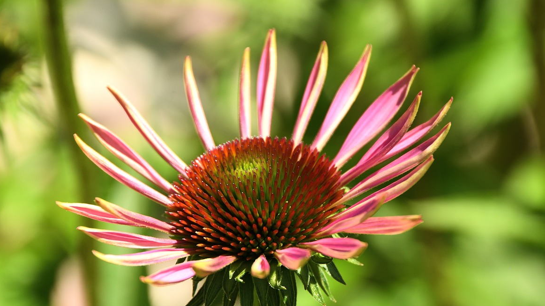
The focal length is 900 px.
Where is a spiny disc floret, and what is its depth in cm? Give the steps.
Pixel: (253, 198)
Edges: (168, 217), (337, 179)
Size in the image = sqrt((337 - 168)^2 + (217 - 179)^2) = 173 px
Actual size ≈ 3.2 cm
Distance from the camera = focal length * actual size / size in the image = 900 * 3.2 / 173 = 16.6 cm
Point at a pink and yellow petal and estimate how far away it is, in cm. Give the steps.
Pixel: (337, 247)
Edges: (300, 245), (367, 246)
Size in the image = sqrt((367 - 300)^2 + (246 - 245)^2) = 67 px
Actual size ≈ 1.1 cm
Distance from the camera = focal length * actual size / size in the image = 900 * 1.1 / 67 = 14.8 cm
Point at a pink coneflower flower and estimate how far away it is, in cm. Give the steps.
Pixel: (265, 191)
Edges: (91, 236), (445, 134)
Size in the image = sqrt((445 - 91)^2 + (236 - 134)^2) = 368 px
Actual size ≈ 6.7 cm
Distance from the camera = focal length * actual size / size in the image = 900 * 6.7 / 368 = 16.4 cm
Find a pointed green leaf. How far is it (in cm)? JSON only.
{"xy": [228, 302], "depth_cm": 15.1}
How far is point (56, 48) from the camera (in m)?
0.199
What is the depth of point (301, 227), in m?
0.163
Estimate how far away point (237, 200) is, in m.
0.170
